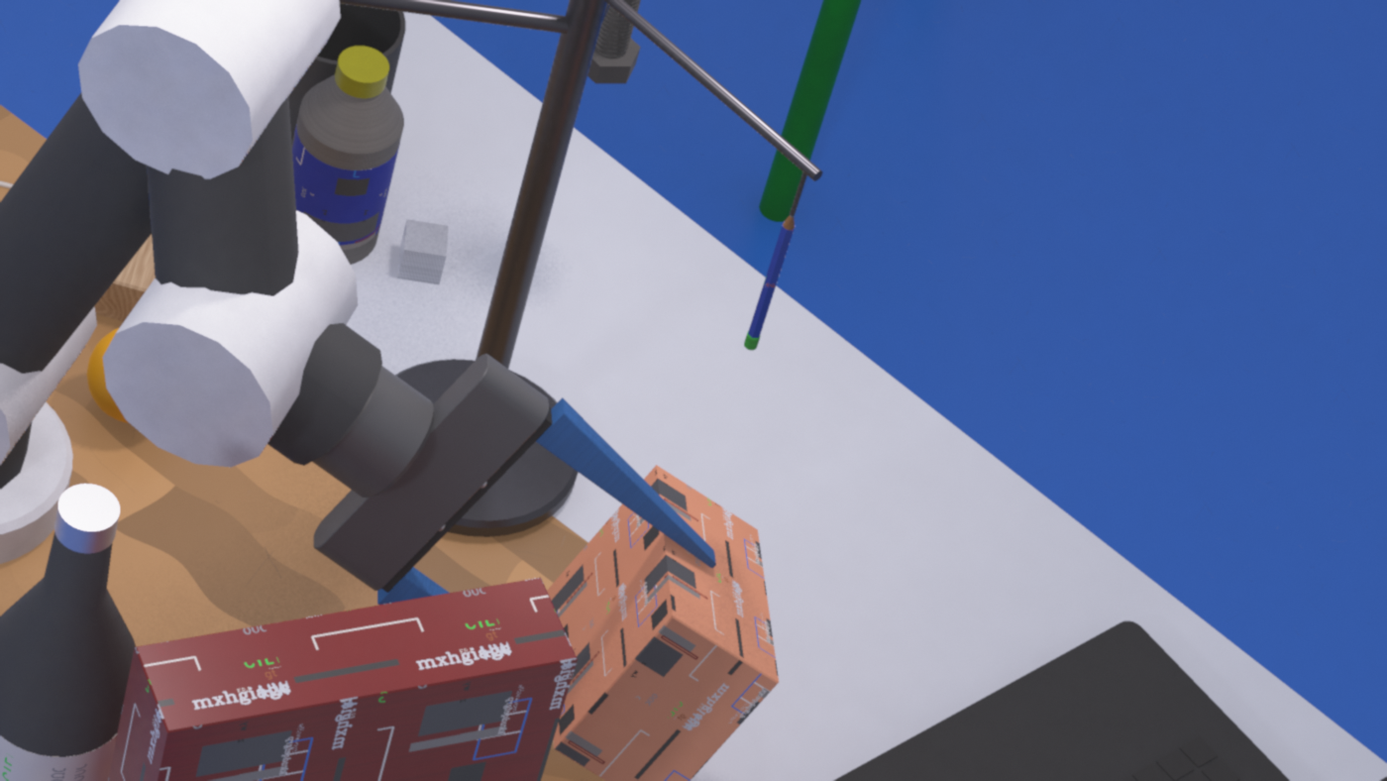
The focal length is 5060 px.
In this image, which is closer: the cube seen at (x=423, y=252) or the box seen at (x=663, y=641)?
box
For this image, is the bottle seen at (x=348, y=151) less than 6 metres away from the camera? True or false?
True.
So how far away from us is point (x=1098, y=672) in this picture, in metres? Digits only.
2.91
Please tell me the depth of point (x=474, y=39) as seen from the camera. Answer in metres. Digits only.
4.08
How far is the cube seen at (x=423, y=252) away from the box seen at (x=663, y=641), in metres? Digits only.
0.47
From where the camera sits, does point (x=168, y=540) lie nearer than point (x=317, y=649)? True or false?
False.
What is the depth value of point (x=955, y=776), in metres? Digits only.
2.84
